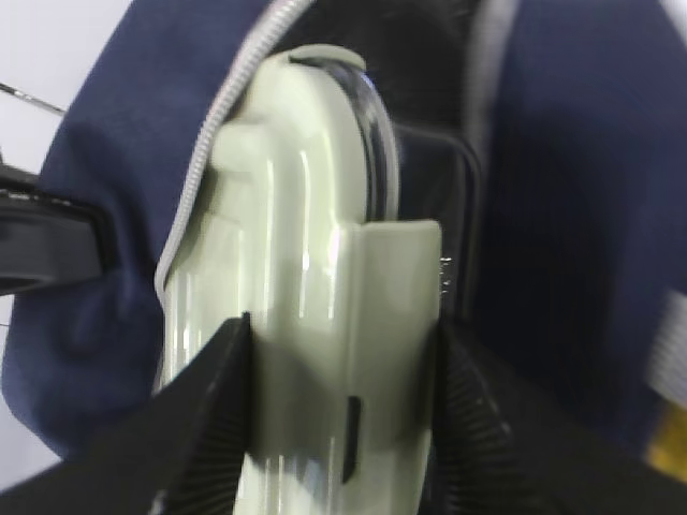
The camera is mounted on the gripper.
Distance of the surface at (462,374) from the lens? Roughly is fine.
0.09 metres.
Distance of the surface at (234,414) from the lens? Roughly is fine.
0.09 metres.
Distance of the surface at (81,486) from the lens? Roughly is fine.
0.06 metres.
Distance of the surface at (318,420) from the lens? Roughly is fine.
0.10 metres.
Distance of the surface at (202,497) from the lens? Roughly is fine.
0.07 metres.
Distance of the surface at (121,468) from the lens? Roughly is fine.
0.06 metres.
